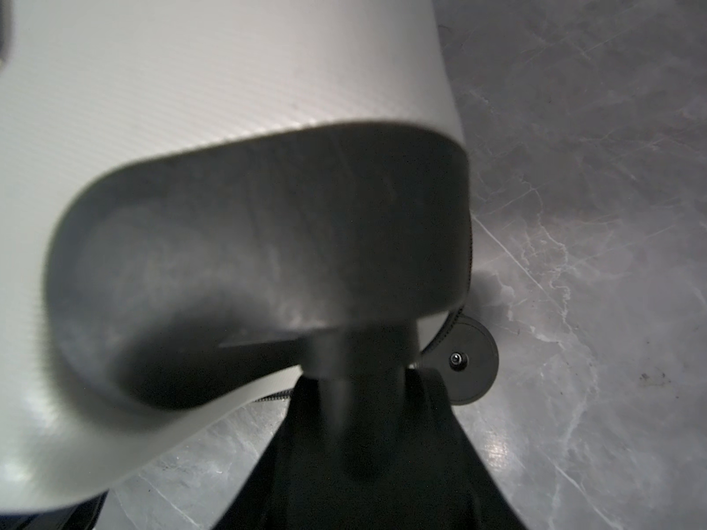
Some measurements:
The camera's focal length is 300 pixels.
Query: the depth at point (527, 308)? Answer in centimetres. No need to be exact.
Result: Depth: 23 cm.
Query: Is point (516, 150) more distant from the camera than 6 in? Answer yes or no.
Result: Yes
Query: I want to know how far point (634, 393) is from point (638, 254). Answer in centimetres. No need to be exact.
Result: About 10 cm, straight-line.
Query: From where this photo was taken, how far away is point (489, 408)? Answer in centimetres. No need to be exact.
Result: It's 24 cm away.
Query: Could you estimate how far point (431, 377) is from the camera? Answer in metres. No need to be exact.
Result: Roughly 0.08 m from the viewpoint.
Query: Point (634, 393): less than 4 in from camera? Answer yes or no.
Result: No
